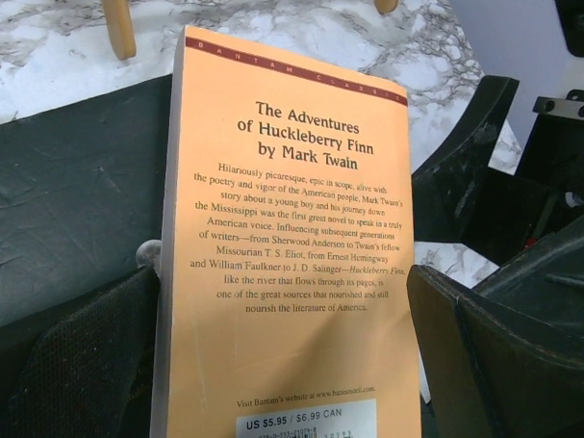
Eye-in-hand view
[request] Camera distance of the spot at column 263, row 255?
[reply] 0.149 m or so.
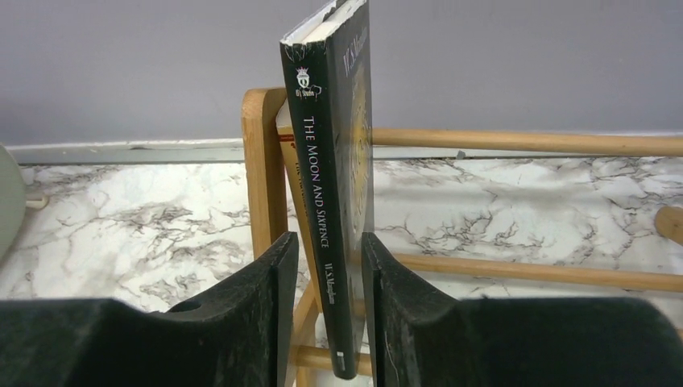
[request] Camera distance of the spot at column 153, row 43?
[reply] 0.345 m or so.
